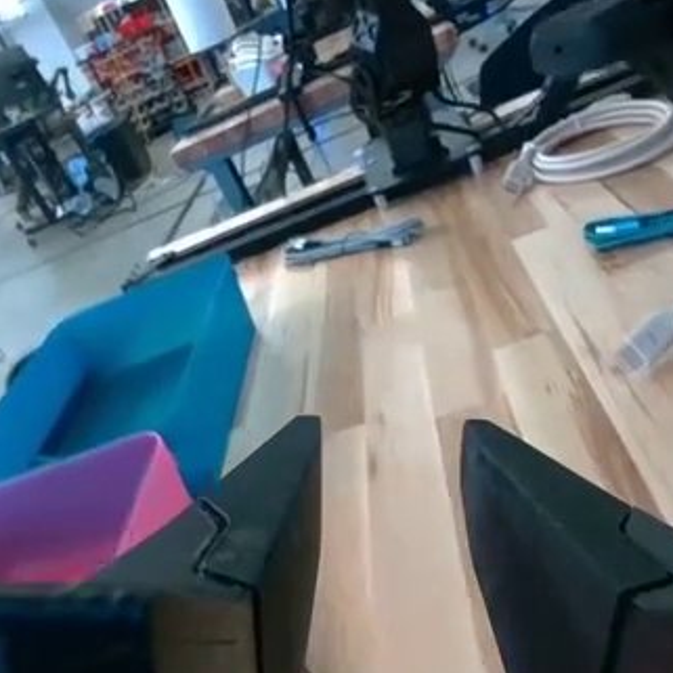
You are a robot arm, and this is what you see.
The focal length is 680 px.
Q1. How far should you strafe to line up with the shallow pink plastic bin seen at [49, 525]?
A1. Left: 7 inches.

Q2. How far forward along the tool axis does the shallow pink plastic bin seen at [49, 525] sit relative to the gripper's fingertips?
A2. 10 inches.

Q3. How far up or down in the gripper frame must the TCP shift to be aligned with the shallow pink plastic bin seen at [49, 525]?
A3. Down: 8 inches.

